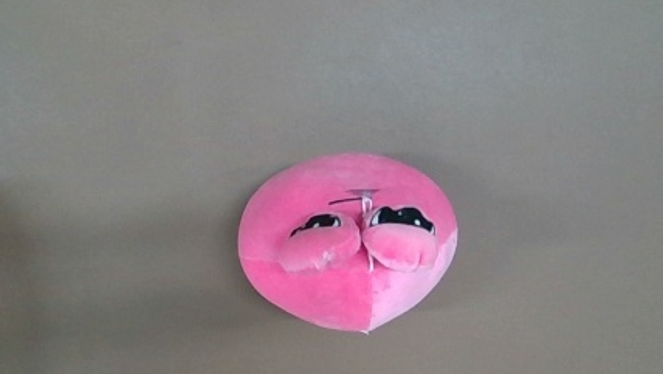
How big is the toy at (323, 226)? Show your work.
True size ≈ 16.9 cm
Edge pixels: (256, 192), (435, 282)
Size in pixels = √((435 − 256)² + (282 − 192)²) = 200 px
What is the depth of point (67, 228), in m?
0.601
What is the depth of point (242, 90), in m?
0.581
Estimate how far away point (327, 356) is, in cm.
62.0
